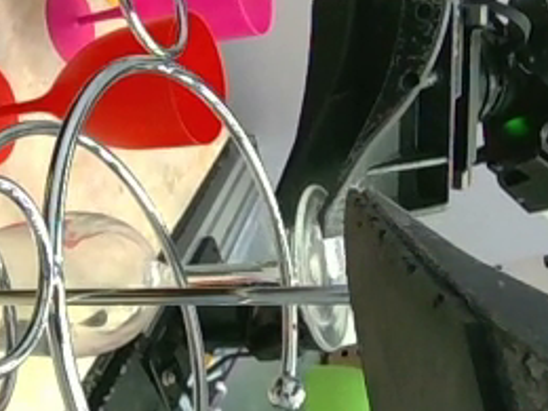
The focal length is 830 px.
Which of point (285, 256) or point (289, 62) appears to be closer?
point (285, 256)

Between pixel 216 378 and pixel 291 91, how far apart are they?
0.361m

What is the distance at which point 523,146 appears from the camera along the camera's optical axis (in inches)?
18.75

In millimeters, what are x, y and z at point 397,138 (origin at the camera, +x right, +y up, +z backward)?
(54, 31, -378)

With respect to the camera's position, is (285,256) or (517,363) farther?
(285,256)

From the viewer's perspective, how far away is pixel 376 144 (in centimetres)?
36.2

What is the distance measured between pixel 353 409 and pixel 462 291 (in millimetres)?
1073

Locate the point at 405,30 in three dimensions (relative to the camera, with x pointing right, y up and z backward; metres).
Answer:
(0.059, 0.079, -0.375)

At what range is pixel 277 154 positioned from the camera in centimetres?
108.7

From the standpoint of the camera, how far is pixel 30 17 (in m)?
0.615

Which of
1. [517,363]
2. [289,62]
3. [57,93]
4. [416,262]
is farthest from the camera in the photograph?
[289,62]

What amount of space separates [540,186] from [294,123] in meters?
0.579

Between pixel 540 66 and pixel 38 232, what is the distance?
309 millimetres

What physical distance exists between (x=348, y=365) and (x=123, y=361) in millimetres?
518

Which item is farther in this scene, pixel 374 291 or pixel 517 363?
pixel 374 291

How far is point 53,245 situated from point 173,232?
63.4 cm

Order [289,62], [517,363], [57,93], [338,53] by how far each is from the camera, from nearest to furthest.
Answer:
[517,363], [338,53], [57,93], [289,62]

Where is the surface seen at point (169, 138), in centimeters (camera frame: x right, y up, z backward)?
(-6.3, 4.0, -49.0)

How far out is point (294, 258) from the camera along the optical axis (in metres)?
0.341

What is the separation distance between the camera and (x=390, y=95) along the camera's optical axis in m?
0.368

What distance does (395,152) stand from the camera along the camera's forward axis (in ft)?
1.243

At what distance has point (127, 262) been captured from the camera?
0.383 metres

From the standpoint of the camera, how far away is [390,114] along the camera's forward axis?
0.363 metres
